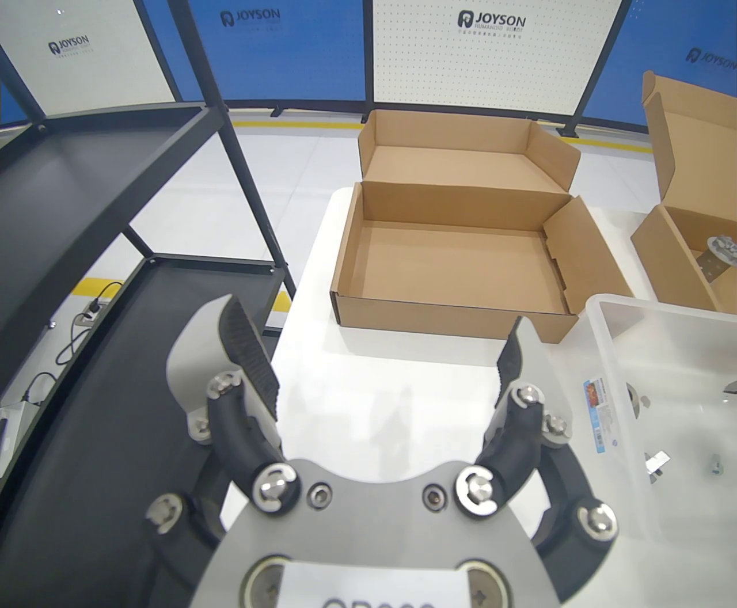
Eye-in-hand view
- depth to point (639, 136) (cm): 185.8
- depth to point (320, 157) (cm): 163.6
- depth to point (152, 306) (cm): 63.1
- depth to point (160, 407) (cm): 49.5
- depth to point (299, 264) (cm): 119.0
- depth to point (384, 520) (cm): 5.7
